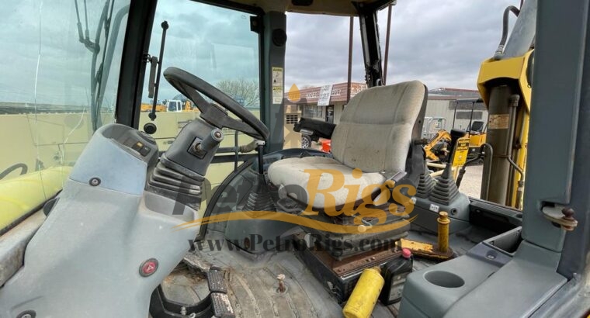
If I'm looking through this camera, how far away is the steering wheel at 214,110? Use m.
0.911 metres
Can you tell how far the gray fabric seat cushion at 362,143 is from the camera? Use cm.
161.2 centimetres
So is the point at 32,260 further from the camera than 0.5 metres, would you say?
yes
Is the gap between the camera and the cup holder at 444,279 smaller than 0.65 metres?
no
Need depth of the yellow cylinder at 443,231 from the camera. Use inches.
58.2 inches
